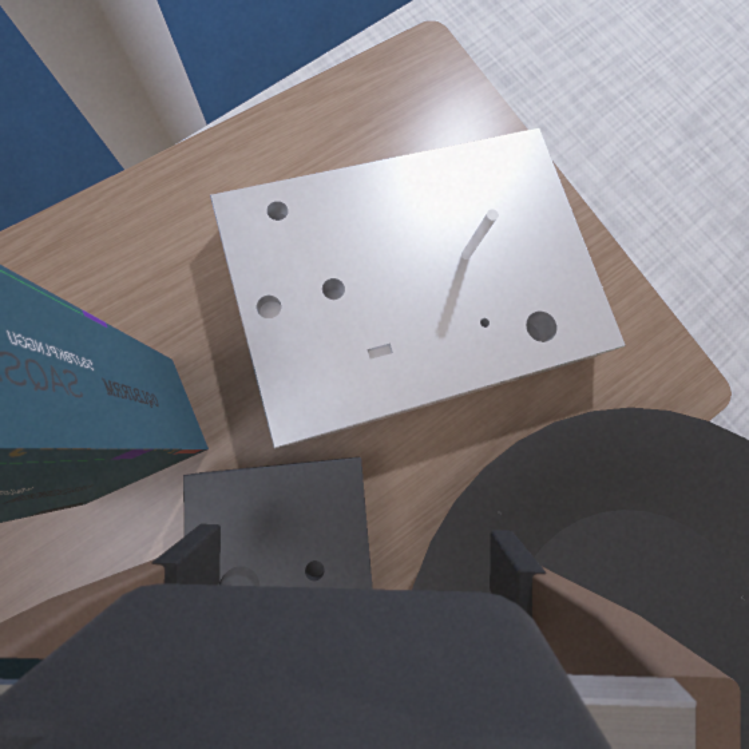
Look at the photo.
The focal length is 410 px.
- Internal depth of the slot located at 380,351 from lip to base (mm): 4
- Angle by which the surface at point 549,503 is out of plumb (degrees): 71
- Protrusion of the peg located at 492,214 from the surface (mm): 34
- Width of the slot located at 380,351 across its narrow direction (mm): 5
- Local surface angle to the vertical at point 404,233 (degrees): 90
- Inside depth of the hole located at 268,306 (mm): 8
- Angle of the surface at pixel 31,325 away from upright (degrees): 0
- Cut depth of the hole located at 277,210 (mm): 11
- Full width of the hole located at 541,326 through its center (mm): 15
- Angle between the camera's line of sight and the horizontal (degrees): 78
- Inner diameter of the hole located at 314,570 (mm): 8
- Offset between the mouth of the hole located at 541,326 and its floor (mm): 17
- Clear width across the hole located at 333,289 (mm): 10
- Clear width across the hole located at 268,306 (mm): 11
